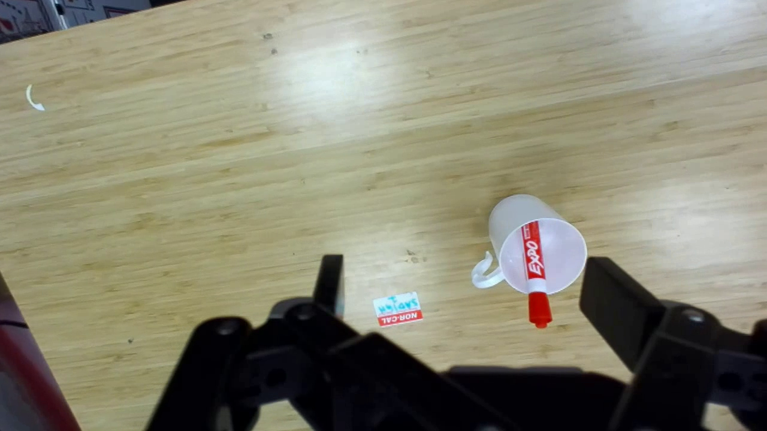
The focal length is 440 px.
- What's the physical length of the small label at column 398, row 309? In centimetres, please.
- 5.2cm
- which is nearer, the white cup at column 515, row 210 or the small label at column 398, row 309
- the white cup
- Compute the norm of the vector from the white cup at column 515, row 210 to the wooden table at column 180, row 180. In centimetres, please.
- 34.4cm
- Depth estimate for the wooden table at column 180, row 180, please. In centimetres, please.
- 46.7cm
